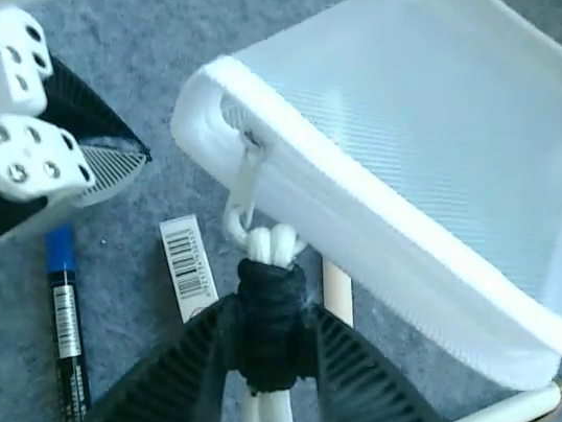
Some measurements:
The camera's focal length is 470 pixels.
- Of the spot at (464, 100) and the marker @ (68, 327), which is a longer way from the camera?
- the spot at (464, 100)
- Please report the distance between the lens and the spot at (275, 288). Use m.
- approx. 0.114 meters
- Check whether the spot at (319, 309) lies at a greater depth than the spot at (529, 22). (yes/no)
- no
